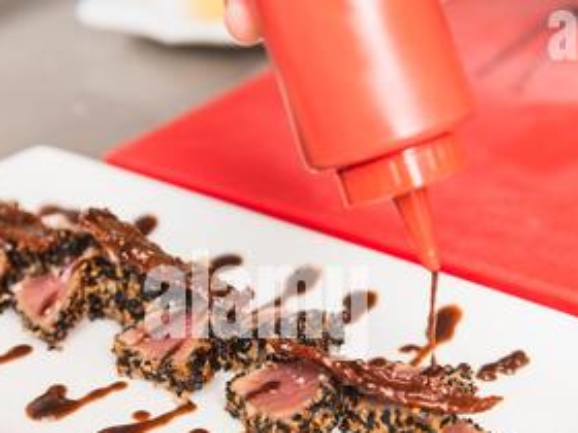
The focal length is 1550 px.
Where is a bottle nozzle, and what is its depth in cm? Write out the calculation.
Location: (420, 225)
Edges: (411, 190), (434, 271)
Size in the image = √((434 - 411)² + (271 - 190)²) = 84 px
Actual size ≈ 2.8 cm
Distance from the camera = focal length × actual size / size in the image = 1550 × 2.8 / 84 = 51.7 cm
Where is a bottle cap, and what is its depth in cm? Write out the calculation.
Location: (401, 172)
Edges: (341, 190), (461, 149)
Size in the image = √((461 - 341)² + (190 - 149)²) = 127 px
Actual size ≈ 4.2 cm
Distance from the camera = focal length × actual size / size in the image = 1550 × 4.2 / 127 = 51.3 cm
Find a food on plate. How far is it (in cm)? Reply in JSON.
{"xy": [211, 337], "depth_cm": 57.6}
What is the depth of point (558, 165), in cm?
70.7
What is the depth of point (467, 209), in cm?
67.1
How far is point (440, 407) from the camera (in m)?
0.53
